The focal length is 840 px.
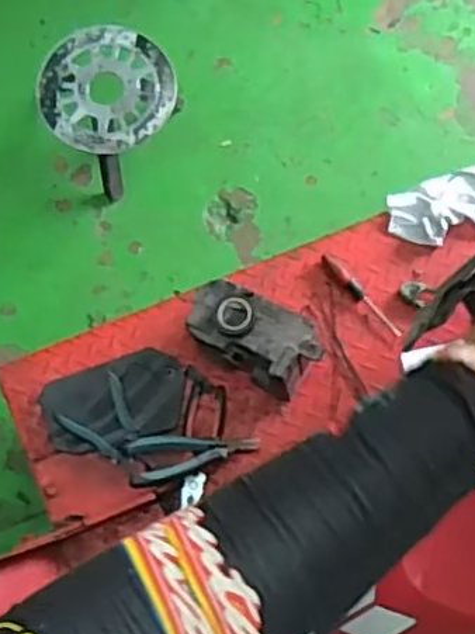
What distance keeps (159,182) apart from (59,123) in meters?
0.191

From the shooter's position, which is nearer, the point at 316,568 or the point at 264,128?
the point at 316,568

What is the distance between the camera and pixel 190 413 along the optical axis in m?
1.201

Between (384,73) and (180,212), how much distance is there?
0.442 metres

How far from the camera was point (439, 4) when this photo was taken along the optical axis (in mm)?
1581

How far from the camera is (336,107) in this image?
1525 millimetres

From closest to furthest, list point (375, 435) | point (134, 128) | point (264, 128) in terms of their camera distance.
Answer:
point (375, 435), point (134, 128), point (264, 128)

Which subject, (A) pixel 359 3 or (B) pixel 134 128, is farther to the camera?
(A) pixel 359 3

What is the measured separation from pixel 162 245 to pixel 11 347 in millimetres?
305

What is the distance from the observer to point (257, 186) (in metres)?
1.492

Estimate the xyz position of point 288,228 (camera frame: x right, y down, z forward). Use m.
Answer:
(0.090, -0.148, 1.480)

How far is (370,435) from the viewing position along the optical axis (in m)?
0.346

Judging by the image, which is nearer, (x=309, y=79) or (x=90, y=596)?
(x=90, y=596)

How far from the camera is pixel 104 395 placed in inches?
47.19

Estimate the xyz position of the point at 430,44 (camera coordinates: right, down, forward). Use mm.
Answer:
(345, -478, 1556)

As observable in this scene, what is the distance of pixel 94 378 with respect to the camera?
3.950 feet

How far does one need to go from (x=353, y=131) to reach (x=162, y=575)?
1293 millimetres

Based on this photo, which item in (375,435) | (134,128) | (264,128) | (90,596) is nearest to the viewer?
(90,596)

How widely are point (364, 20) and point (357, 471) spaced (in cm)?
137.4

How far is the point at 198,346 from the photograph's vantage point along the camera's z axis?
1235 mm

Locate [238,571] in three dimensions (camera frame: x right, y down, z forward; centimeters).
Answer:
(0.0, 9.8, 31.5)

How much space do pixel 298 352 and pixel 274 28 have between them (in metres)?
0.713

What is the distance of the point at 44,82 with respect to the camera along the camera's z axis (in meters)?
1.403
